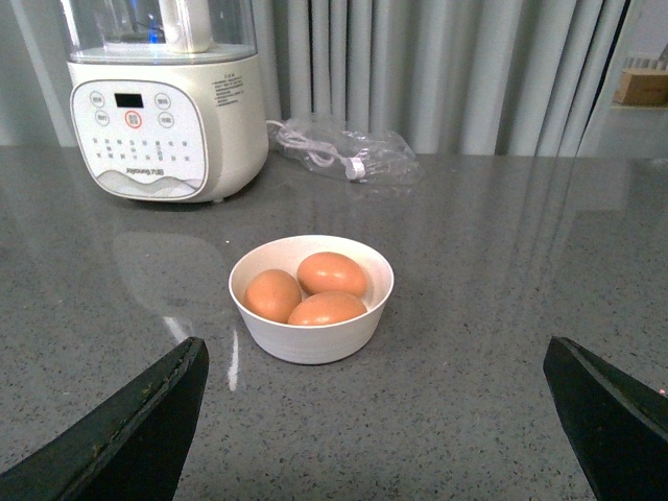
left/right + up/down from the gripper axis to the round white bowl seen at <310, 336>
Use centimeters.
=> 2.4cm left, 10.6cm down
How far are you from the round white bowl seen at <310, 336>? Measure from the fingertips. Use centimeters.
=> 16.6cm
